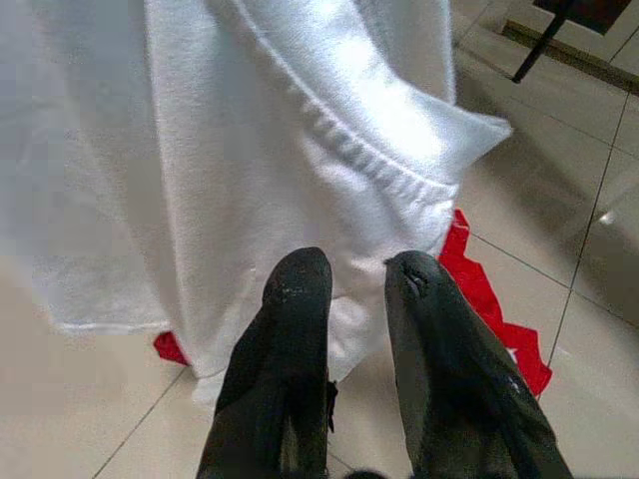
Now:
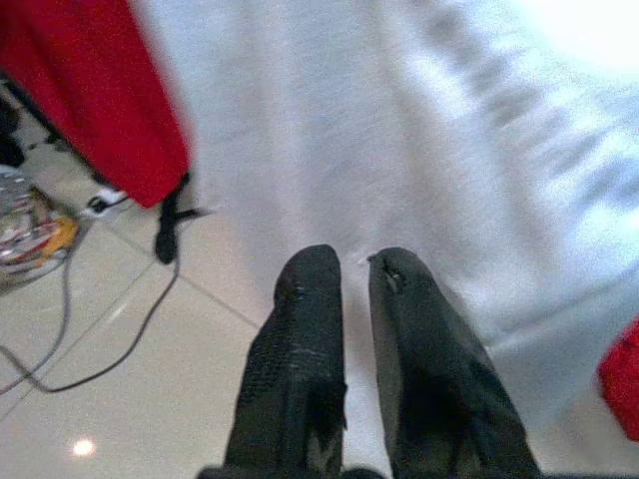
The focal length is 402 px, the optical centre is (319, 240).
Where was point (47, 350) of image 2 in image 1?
out of view
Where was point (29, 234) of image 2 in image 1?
out of view
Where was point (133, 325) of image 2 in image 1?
out of view
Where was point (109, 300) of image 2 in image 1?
out of view
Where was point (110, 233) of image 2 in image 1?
out of view
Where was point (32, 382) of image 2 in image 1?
out of view
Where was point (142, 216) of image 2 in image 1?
out of view
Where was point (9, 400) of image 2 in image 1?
out of view
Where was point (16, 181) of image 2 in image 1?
out of view
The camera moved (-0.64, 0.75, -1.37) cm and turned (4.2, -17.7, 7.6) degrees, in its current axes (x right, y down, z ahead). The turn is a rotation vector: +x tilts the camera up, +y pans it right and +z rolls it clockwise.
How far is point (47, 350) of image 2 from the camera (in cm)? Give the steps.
In image 1: out of view, so can't triangulate
Depth ≈ 84.1 cm
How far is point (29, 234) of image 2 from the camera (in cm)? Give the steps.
In image 1: out of view, so can't triangulate
Depth ≈ 88.5 cm
